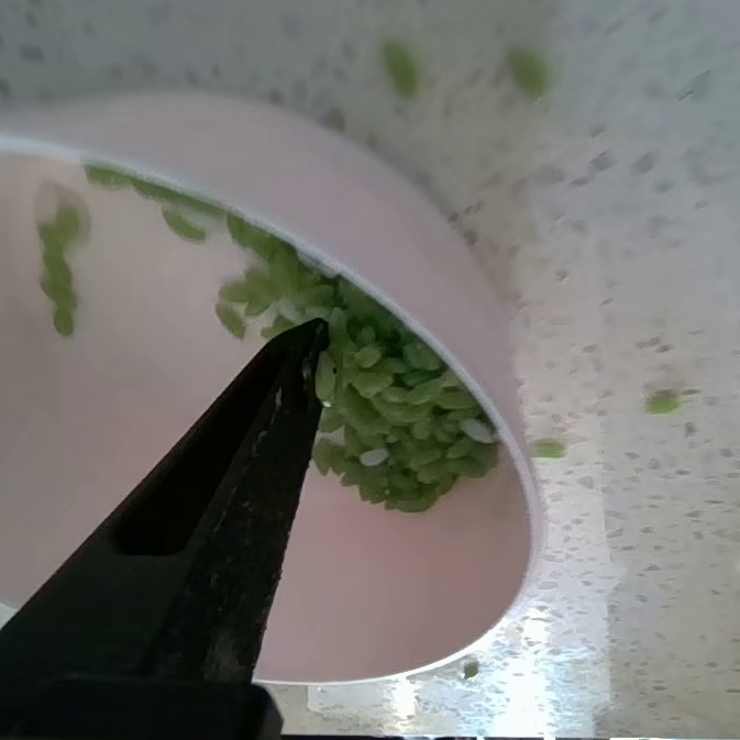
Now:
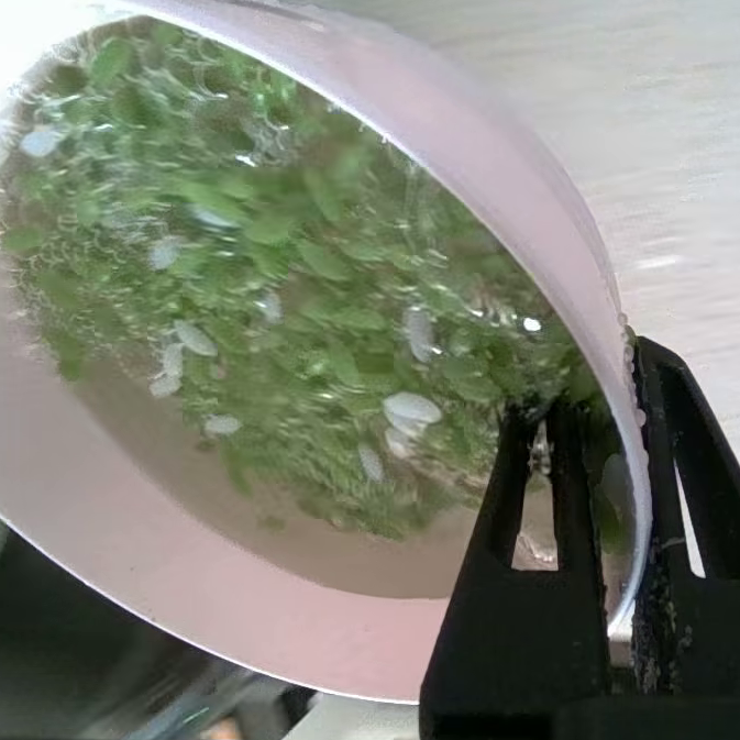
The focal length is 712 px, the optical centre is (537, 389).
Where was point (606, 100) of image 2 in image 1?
out of view
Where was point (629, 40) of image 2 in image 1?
out of view
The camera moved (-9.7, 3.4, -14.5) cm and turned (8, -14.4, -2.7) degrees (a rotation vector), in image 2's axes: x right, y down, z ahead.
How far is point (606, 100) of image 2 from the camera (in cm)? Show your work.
Match in image 1: out of view, so can't triangulate
Depth by eye ≈ 26.4 cm
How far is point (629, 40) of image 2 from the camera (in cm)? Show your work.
Match in image 1: out of view, so can't triangulate
Depth by eye ≈ 25.2 cm
